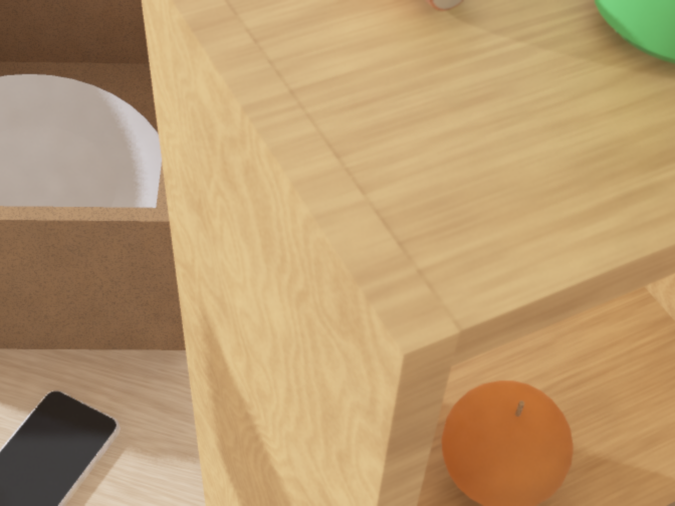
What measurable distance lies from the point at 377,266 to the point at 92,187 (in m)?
0.713

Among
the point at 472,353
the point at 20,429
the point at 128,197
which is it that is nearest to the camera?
the point at 472,353

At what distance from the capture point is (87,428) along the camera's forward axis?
2.597 ft

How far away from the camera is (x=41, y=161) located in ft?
3.061

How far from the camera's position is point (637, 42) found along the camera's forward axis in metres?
0.321

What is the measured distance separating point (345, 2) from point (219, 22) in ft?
0.147

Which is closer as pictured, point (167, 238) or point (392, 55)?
point (392, 55)

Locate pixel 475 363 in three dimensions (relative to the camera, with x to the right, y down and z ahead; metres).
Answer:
(0.076, 0.061, 0.543)

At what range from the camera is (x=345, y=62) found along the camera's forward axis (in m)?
0.319

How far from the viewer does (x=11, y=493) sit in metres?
0.752

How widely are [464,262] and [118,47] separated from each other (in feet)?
2.911

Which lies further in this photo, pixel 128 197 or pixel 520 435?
pixel 128 197

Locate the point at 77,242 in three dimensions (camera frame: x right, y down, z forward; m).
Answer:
(-0.198, -0.008, 0.740)

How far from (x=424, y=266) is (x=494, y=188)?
0.037m

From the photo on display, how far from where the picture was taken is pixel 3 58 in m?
1.084

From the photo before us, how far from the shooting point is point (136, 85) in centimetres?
107.1

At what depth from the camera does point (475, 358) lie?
546mm
